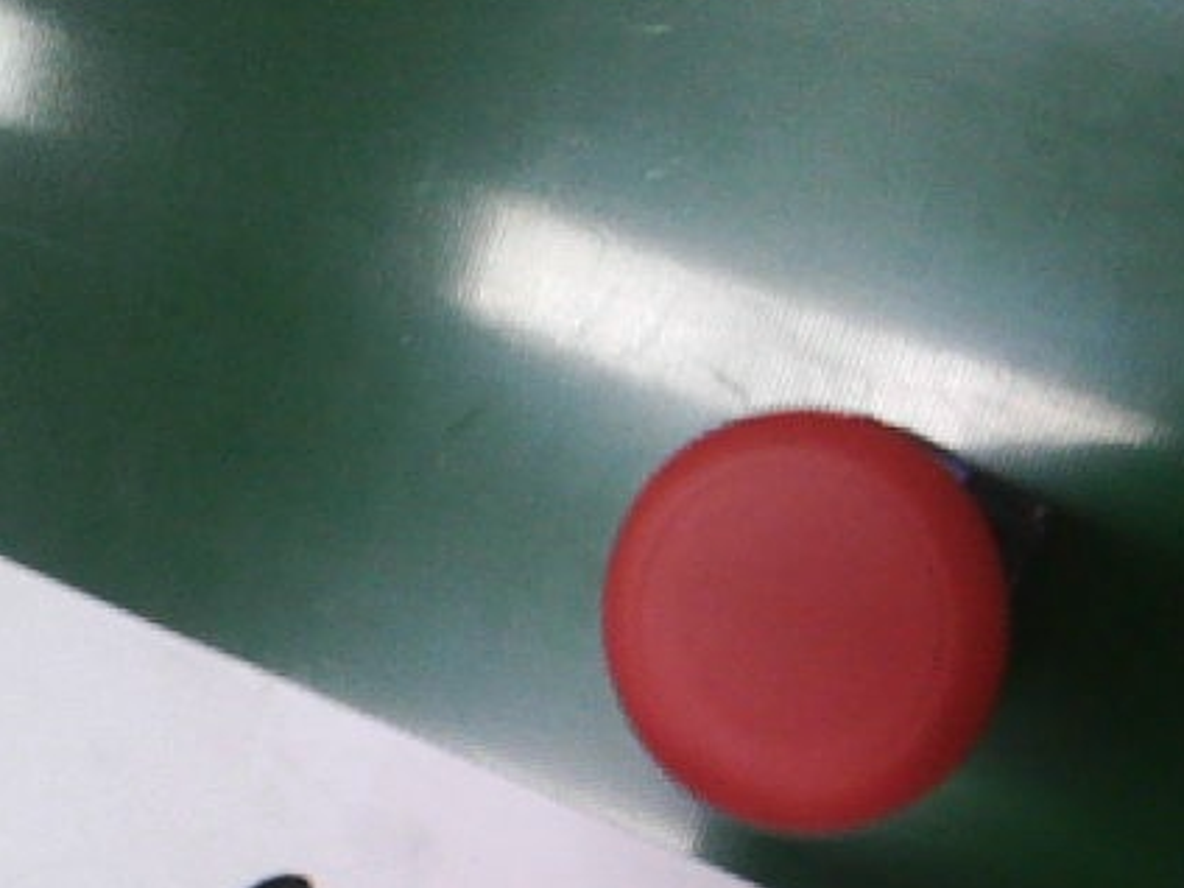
width check, the red cap vs 2 cm: is it wider
yes
How far from the camera would you say the red cap is, in cm? No need to be exact. Leave out the unit.
11
